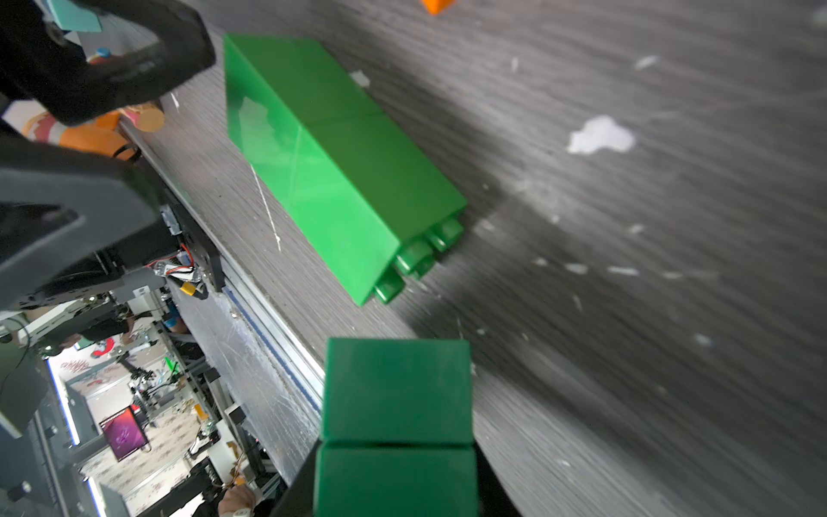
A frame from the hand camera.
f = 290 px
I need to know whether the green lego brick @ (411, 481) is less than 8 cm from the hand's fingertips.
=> Yep.
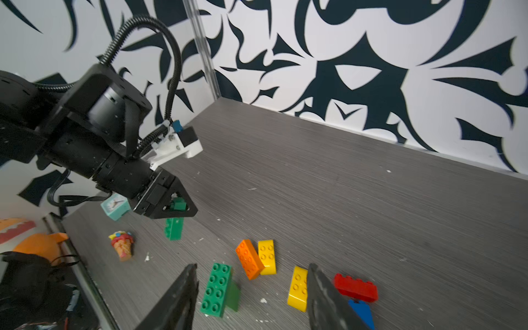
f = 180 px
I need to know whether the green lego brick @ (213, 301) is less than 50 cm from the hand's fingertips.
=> Yep.
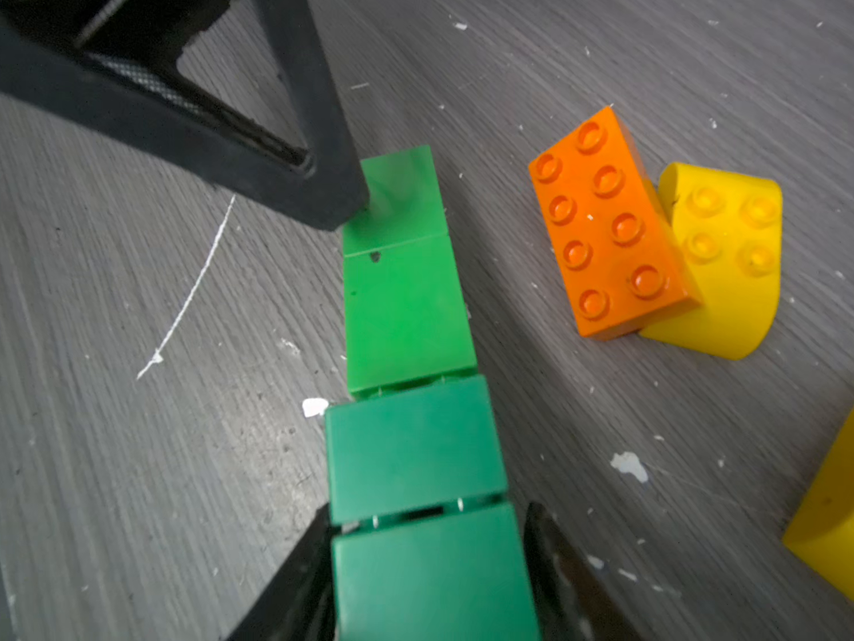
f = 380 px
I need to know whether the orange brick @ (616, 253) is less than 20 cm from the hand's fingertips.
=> Yep.
